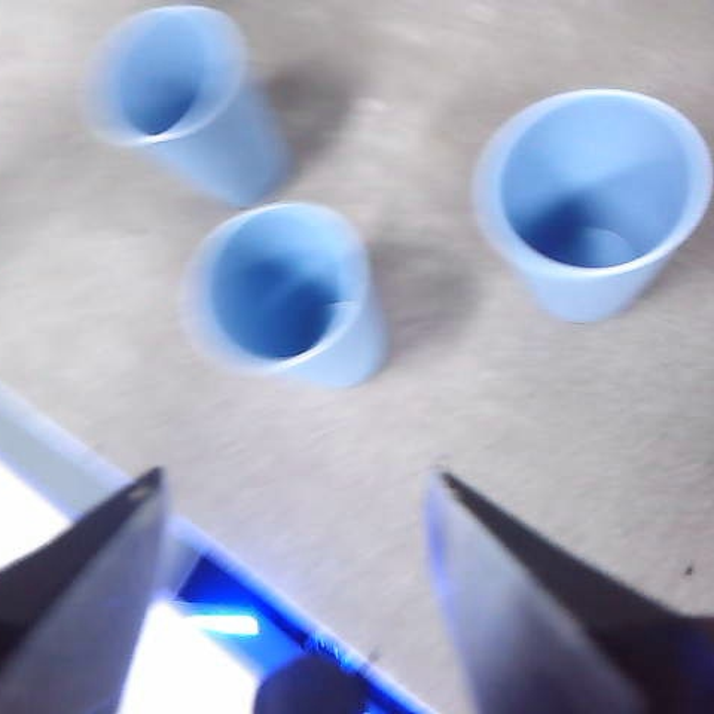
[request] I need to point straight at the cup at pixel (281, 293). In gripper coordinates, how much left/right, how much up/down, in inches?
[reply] 0.4 to the left, 1.4 down
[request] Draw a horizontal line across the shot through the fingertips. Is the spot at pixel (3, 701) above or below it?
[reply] below
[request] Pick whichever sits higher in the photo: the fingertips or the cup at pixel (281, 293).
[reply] the cup at pixel (281, 293)
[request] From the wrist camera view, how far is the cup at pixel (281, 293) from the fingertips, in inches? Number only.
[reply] 10.3
